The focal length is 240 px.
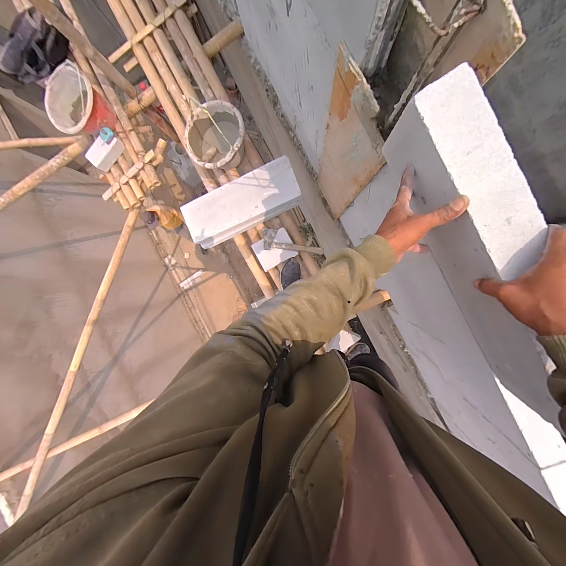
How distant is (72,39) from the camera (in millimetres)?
1085

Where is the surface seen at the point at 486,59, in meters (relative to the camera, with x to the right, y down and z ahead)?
(0.272, -0.298, 0.318)

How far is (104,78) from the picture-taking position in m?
1.40

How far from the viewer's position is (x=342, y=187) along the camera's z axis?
0.97 m

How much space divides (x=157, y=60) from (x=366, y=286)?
5.947ft

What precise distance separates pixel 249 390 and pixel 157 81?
5.880ft

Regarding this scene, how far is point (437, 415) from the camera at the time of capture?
1428 mm

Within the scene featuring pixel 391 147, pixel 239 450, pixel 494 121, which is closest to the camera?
pixel 239 450

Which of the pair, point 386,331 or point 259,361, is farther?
point 386,331

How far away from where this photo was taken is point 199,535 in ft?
0.38

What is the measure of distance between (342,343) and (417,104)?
1102 millimetres

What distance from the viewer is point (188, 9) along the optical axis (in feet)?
4.29

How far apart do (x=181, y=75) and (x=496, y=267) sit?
5.687 feet

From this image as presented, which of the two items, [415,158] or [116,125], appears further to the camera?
[116,125]

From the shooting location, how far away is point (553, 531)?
0.17 metres

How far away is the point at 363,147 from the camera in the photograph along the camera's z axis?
60.9cm

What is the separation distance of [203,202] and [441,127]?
1.09 metres

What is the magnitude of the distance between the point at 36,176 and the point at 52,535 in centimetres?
231.6

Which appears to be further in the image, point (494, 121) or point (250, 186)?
point (250, 186)

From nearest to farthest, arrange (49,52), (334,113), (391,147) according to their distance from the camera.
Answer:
(391,147), (334,113), (49,52)

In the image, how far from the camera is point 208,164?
3.770 feet

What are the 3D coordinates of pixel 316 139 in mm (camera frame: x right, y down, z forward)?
(145, -622, 1030)

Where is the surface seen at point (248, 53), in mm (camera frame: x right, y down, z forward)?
(-199, -1327, 1371)
